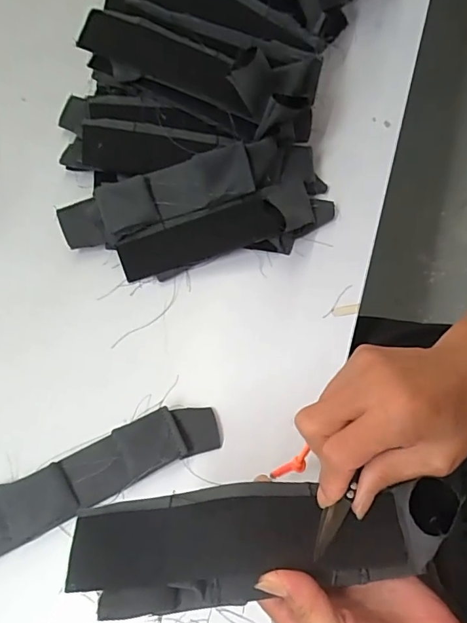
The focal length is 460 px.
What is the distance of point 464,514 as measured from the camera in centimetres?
32.5

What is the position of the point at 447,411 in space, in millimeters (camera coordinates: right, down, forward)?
(104, 50, 214)

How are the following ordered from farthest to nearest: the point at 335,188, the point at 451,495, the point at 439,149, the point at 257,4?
the point at 439,149
the point at 335,188
the point at 257,4
the point at 451,495

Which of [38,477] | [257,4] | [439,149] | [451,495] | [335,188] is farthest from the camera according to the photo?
[439,149]

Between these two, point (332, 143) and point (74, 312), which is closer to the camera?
point (74, 312)

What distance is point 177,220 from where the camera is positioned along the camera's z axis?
46.8 cm

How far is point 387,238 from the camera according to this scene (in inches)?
52.57

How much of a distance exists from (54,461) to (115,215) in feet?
0.765

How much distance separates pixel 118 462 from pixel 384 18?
671 mm

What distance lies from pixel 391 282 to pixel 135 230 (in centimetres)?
99.0

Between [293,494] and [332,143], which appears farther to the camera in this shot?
[332,143]

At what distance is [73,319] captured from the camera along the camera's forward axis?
1.549ft

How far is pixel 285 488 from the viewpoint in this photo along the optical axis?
239 millimetres

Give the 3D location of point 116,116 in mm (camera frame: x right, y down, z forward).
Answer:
(-114, -188, 482)

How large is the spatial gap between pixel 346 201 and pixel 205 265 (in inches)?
6.67

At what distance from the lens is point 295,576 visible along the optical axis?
8.32 inches

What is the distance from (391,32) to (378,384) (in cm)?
61.1

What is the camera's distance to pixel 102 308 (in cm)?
46.9

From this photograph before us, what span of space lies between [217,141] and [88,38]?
0.161m

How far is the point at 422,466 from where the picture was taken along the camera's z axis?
0.732ft

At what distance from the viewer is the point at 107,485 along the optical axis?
371mm

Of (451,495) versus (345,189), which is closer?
(451,495)

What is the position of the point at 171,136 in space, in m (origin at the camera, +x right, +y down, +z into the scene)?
(-0.060, -0.168, 0.475)
